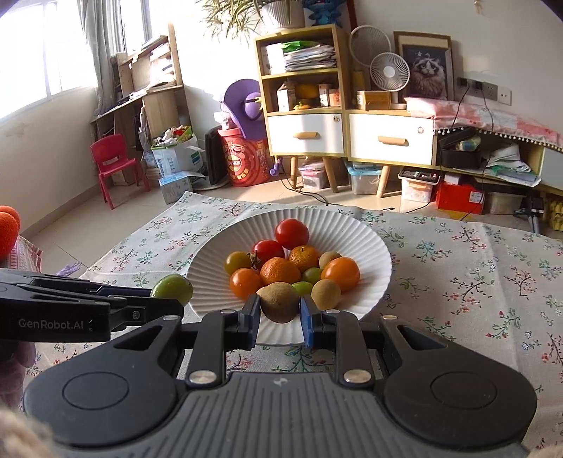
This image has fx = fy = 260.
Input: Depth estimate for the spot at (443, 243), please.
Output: The spot at (443, 243) sits 11.8in from the camera.
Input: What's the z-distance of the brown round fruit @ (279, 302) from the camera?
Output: In this image, the depth of the brown round fruit @ (279, 302) is roughly 5.6in.
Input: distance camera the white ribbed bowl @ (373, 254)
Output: The camera depth at the white ribbed bowl @ (373, 254) is 10.2in.
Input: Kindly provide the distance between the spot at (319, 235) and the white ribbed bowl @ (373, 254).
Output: Between the spot at (319, 235) and the white ribbed bowl @ (373, 254), the distance is 3.1in.
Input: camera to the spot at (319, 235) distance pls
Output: The depth of the spot at (319, 235) is 12.5in.
